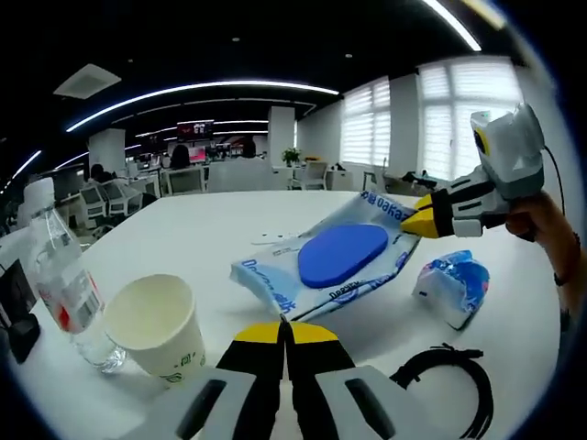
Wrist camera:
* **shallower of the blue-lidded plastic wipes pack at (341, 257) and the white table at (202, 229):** The blue-lidded plastic wipes pack
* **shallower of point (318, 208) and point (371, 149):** Point (318, 208)
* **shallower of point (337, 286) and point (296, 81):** Point (337, 286)
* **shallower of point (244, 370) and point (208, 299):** Point (244, 370)
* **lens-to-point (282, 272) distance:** 17.8 centimeters
